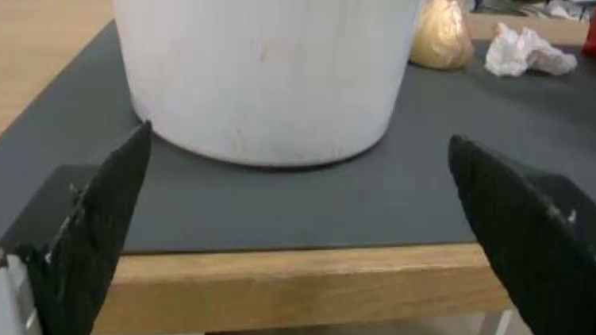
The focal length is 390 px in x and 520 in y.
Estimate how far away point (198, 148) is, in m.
0.227
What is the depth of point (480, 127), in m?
0.303
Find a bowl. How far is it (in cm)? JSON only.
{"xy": [262, 34], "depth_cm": 19.0}
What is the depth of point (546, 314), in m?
0.086
